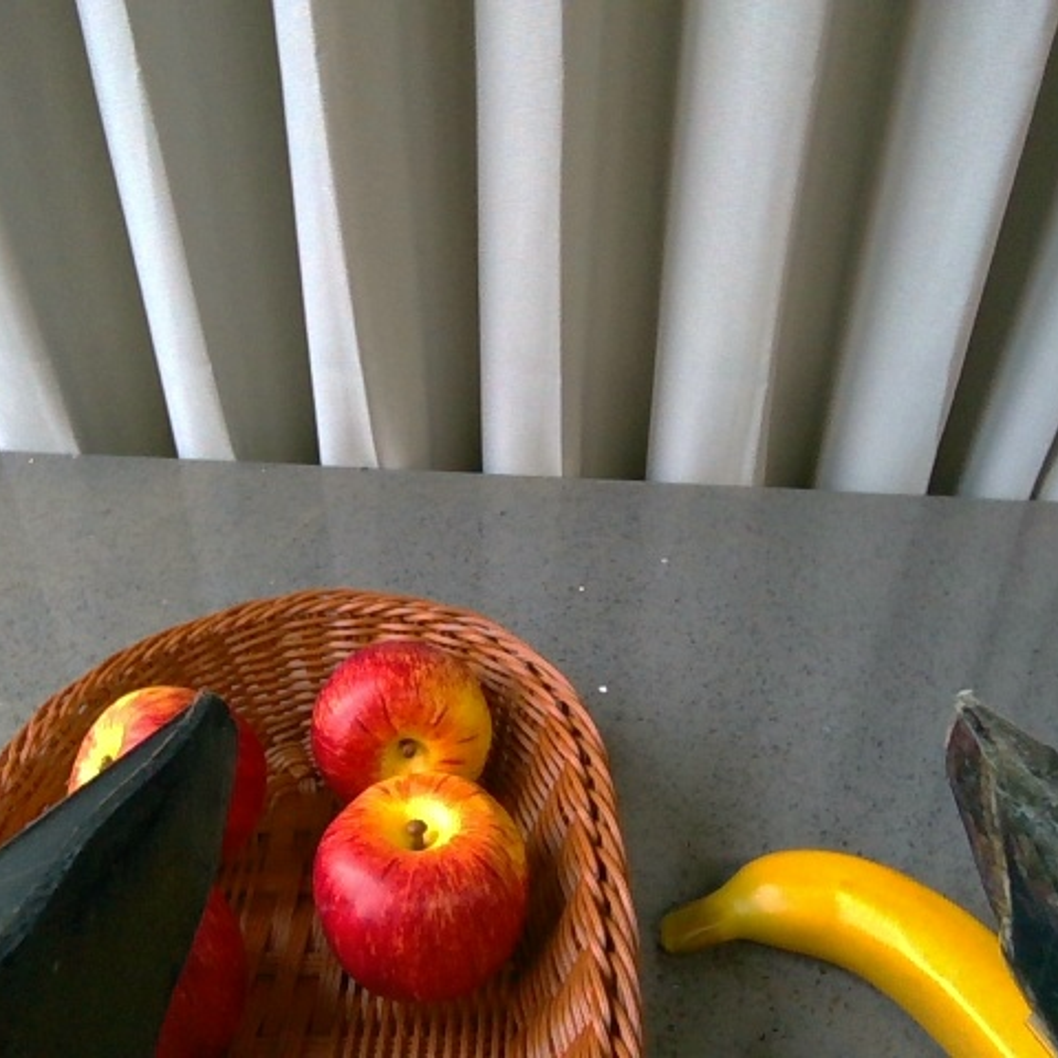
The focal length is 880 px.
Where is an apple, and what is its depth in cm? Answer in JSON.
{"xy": [419, 865], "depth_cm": 27.2}
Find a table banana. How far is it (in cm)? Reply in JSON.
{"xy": [840, 909], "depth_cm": 32.7}
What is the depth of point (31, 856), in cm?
7.1
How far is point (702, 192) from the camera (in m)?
0.570
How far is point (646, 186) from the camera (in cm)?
60.5
